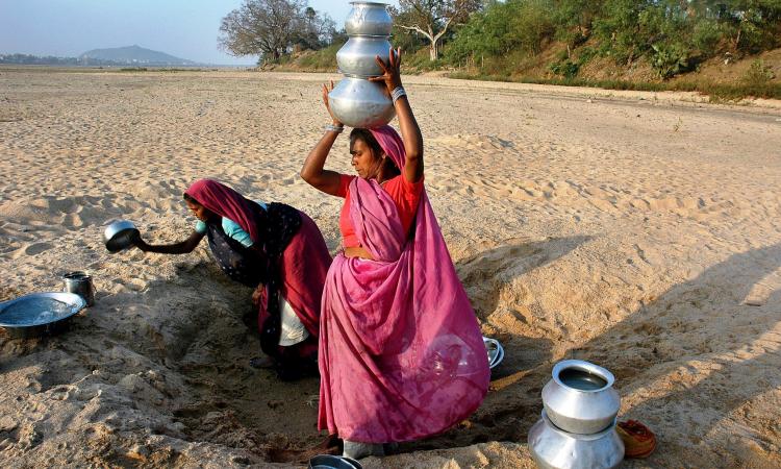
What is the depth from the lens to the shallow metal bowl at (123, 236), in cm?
358.8
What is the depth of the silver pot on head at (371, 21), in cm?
244.1
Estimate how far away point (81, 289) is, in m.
3.607
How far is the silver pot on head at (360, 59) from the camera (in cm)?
240.8
